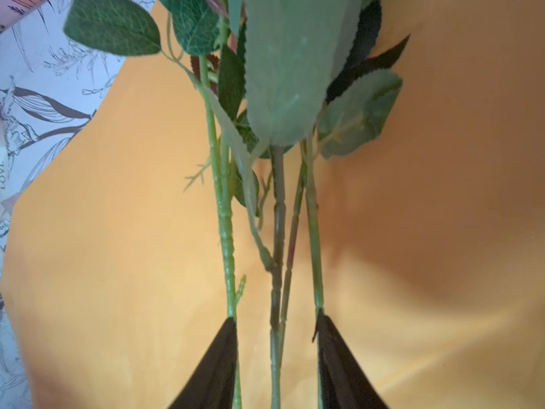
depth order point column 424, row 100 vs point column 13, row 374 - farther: point column 13, row 374
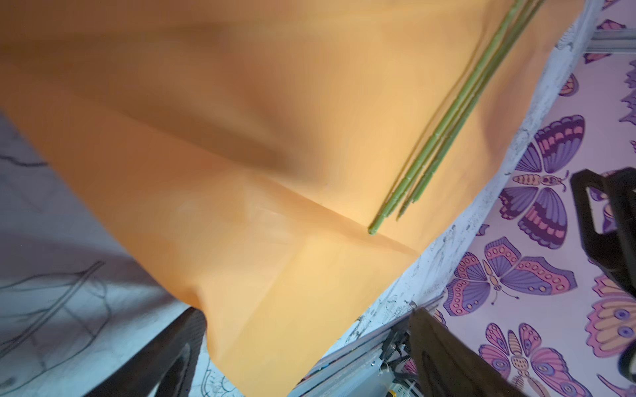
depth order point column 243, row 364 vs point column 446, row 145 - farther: point column 446, row 145
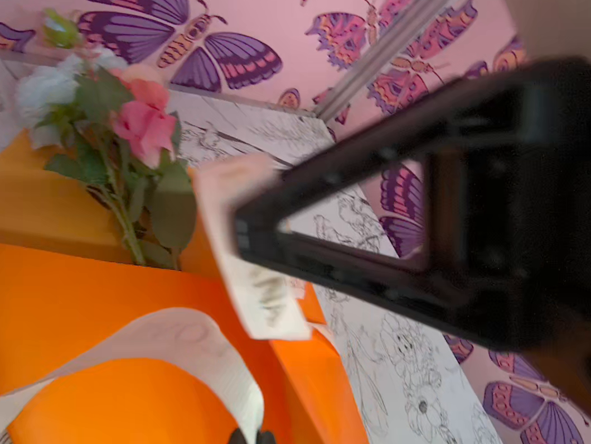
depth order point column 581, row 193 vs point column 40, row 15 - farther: point column 40, row 15
